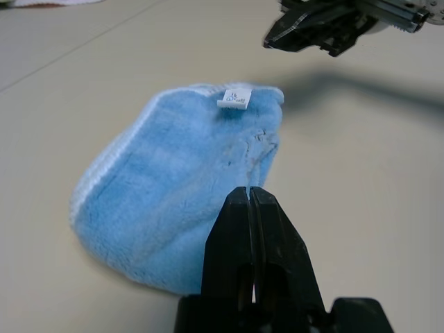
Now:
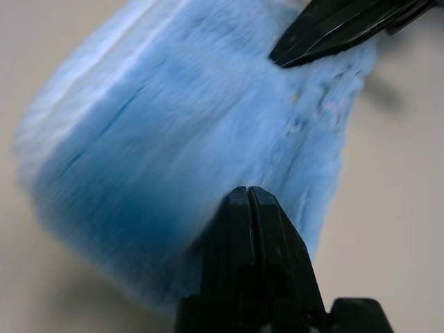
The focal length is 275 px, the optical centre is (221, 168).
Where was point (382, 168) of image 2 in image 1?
[280, 185]
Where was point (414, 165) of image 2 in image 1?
[300, 182]
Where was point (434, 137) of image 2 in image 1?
[314, 166]
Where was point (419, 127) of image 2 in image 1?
[305, 161]
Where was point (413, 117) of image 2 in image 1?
[302, 156]
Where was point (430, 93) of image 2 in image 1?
[313, 142]
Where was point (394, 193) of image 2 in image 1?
[287, 198]
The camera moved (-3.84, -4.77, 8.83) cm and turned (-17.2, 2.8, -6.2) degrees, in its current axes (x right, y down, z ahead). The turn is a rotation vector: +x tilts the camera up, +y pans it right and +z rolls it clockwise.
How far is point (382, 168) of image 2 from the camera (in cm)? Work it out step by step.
Match in image 1: (280, 185)
Lens distortion: small
With the camera's turn undone = (280, 185) rotated by (17.2, -2.8, 6.2) degrees = (270, 107)
Disparity in x = 270 - 382 = -112 px
Pixels from centre = 270 - 221 = 49 px
Depth = (focal length * move right - pixels from centre * move ahead) / disparity = (275 * (-3.84) - 49 * 8.83) / (-112) = (-1056 - 432.67) / (-112) = -1488.67 / (-112) = 13.3 cm
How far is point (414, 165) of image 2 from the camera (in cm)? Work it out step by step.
Match in image 1: (300, 182)
Lens distortion: small
With the camera's turn undone = (300, 182) rotated by (17.2, -2.8, 6.2) degrees = (290, 106)
Disparity in x = 290 - 414 = -124 px
Pixels from centre = 290 - 221 = 69 px
Depth = (focal length * move right - pixels from centre * move ahead) / disparity = (275 * (-3.84) - 69 * 8.83) / (-124) = (-1056 - 609.27) / (-124) = -1665.27 / (-124) = 13.4 cm
